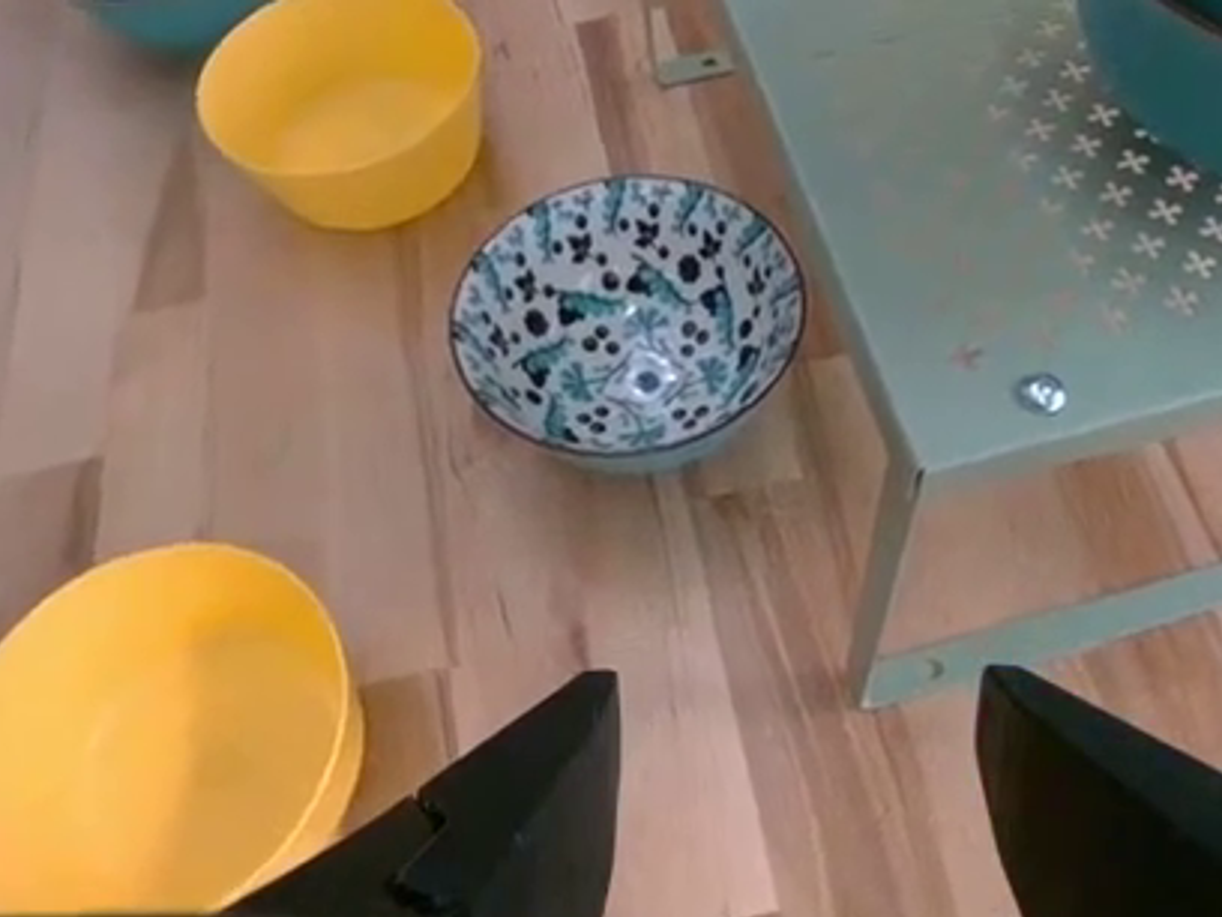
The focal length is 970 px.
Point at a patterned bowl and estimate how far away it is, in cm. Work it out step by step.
Pixel: (630, 301)
Opposite edges: (559, 452), (693, 184)
Apparent span = sqrt((693 - 559)^2 + (452 - 184)^2) = 300 px
True span ≈ 10.9 cm
Distance from the camera = focal length * true span / apparent span = 970 * 10.9 / 300 = 35.2 cm
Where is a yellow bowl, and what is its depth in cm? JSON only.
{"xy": [336, 94], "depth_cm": 45.1}
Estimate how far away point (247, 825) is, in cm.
31.0
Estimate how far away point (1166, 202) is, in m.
0.213
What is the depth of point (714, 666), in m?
0.330
